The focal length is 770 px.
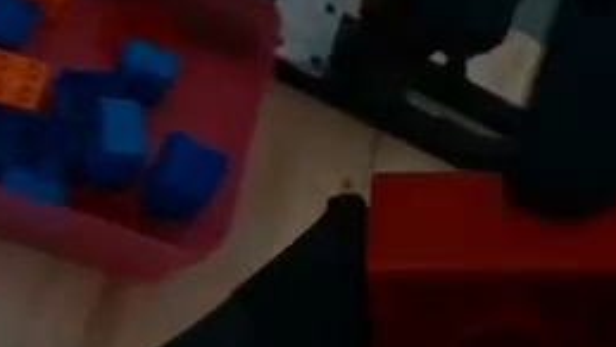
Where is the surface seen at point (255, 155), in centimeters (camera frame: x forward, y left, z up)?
(52.0, 3.2, 1.2)

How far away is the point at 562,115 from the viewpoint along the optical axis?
0.303 ft

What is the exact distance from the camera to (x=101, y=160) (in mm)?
412

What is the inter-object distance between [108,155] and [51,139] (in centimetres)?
4.5

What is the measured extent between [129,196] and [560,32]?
365 mm

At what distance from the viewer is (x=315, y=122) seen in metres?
0.55

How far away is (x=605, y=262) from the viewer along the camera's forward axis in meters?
0.08

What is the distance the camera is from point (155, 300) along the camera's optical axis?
449 millimetres

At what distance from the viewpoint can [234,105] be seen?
50.2 cm

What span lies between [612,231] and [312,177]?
17.60 inches

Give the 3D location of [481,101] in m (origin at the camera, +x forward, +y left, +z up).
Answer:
(0.614, -0.142, 0.059)

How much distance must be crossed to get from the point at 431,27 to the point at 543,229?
41.3 centimetres

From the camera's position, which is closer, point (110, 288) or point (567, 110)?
point (567, 110)

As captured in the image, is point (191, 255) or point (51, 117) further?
point (51, 117)

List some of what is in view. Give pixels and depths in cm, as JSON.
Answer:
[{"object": "red brick", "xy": [503, 314], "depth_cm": 8.6}]

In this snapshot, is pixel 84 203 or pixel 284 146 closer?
pixel 84 203

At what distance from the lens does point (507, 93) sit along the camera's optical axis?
64.1 cm

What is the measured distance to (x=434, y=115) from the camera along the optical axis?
0.59 m
